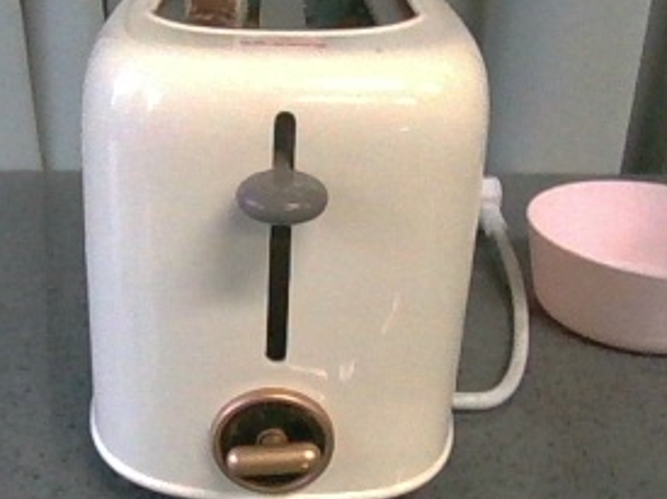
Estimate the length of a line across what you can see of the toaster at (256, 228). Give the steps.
Real size ~ 12.0 cm
Endpoints: (86, 228), (476, 228)
Size in pixels = 476 - 86 = 390 px
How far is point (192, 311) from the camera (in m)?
0.295
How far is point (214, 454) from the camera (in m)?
0.312
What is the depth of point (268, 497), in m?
0.322
